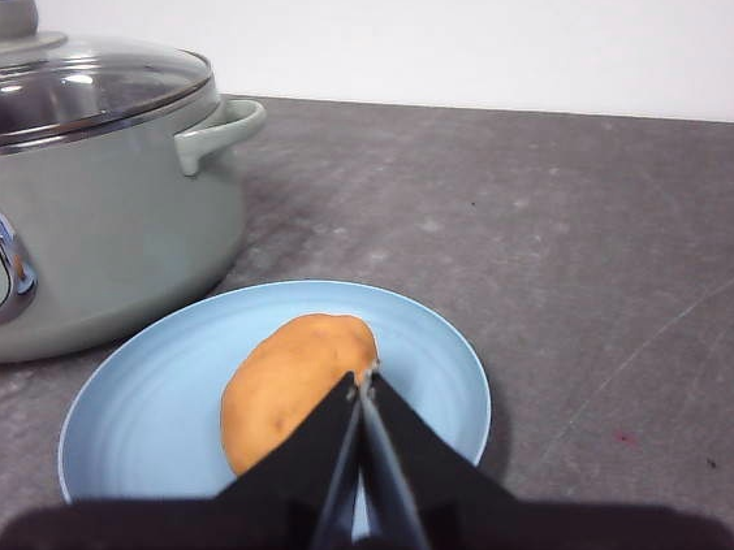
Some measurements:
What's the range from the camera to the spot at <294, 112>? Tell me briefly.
Looks like 797 millimetres.

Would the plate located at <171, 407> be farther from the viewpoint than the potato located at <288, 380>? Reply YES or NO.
YES.

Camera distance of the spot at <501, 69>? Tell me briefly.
Looks like 738 millimetres.

